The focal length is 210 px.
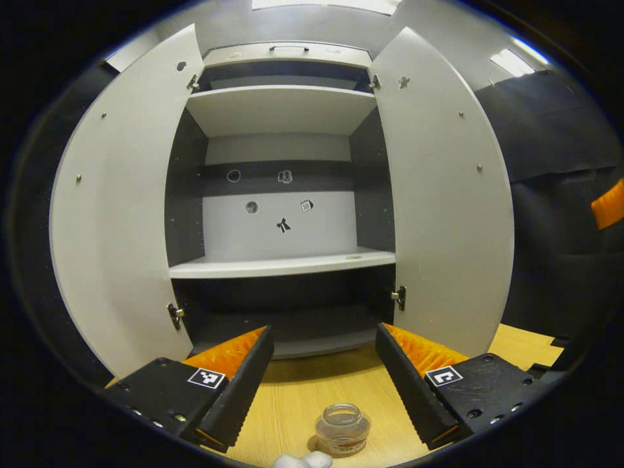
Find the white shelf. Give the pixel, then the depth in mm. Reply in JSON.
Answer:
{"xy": [279, 265], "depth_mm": 397}

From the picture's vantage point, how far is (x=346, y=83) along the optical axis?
49.0 centimetres

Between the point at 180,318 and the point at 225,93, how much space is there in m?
0.544

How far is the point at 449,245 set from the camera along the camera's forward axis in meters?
0.264

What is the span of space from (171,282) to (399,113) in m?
0.576

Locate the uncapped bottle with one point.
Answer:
(342,428)

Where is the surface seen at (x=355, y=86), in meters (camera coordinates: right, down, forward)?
(0.123, -0.540, 0.501)

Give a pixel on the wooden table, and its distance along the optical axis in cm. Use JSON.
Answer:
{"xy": [312, 390], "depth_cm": 34.7}

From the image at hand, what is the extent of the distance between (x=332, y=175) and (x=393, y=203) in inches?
11.42

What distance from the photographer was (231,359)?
95 millimetres

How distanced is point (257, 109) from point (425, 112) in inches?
15.89

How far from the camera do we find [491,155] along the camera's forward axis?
0.163 metres

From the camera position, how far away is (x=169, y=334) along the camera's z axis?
25.8 centimetres

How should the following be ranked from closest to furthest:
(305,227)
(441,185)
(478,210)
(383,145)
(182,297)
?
(478,210) → (441,185) → (182,297) → (383,145) → (305,227)

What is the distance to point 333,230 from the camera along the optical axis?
0.664m

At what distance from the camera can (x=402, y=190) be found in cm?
37.6

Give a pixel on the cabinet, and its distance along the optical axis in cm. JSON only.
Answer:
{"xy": [283, 195], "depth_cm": 62.3}

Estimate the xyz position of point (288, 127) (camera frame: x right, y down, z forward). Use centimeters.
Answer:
(-8.0, -37.2, 57.2)

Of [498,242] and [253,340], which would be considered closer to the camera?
[253,340]

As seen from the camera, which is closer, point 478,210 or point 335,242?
point 478,210

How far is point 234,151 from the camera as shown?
1.909 feet
